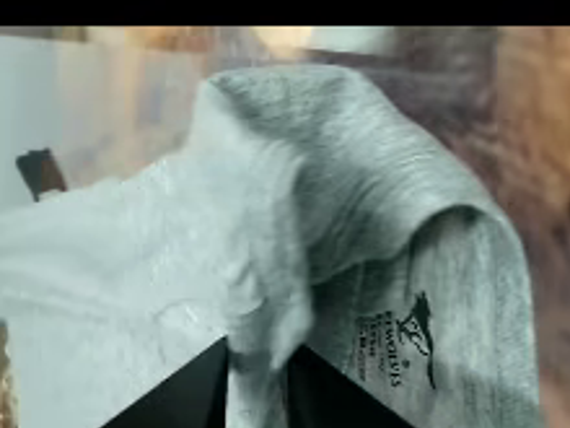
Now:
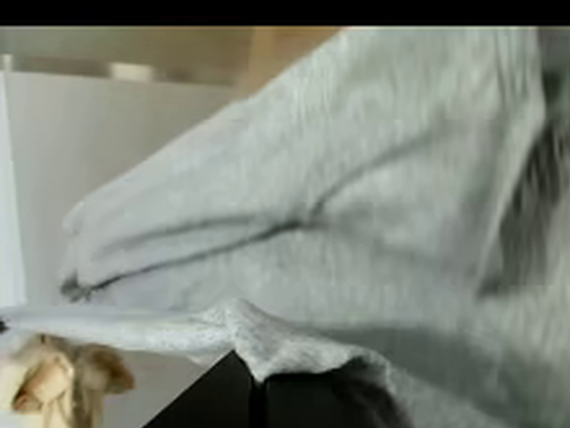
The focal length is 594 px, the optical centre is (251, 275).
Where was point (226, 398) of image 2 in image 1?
on the gripper
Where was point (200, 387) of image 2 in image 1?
on the gripper
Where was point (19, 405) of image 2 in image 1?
out of view
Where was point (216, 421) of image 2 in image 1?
on the gripper
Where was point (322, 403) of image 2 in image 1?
on the gripper
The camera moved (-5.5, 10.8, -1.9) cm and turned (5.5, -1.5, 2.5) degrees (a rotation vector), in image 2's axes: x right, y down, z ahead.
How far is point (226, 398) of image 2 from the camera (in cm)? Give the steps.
In image 1: it moves with the camera, so can't triangulate
Estimated depth: about 14.7 cm
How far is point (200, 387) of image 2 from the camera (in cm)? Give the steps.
In image 1: it moves with the camera, so can't triangulate
Estimated depth: about 15.3 cm
